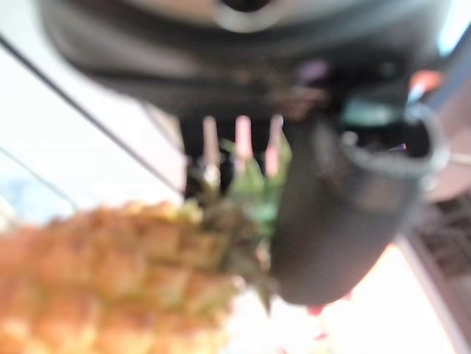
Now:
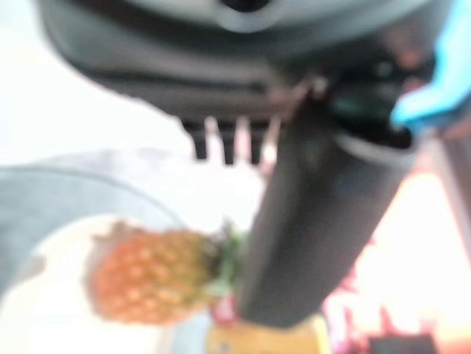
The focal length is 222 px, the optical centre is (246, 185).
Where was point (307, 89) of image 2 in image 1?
on the gripper
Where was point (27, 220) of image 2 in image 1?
out of view
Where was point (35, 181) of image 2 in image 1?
out of view
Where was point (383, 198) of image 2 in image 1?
on the gripper
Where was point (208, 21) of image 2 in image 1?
on the gripper
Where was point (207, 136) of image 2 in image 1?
moved
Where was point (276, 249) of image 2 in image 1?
on the gripper
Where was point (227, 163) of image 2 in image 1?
moved
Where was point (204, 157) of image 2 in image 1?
moved
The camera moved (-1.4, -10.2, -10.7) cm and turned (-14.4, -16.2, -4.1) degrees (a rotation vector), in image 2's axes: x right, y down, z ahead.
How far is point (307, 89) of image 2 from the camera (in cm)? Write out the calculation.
Same point in image 1: it moves with the camera, so can't triangulate
Depth by eye ≈ 6.1 cm
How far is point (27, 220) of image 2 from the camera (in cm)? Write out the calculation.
Same point in image 1: out of view, so can't triangulate
Depth by eye ≈ 16.9 cm
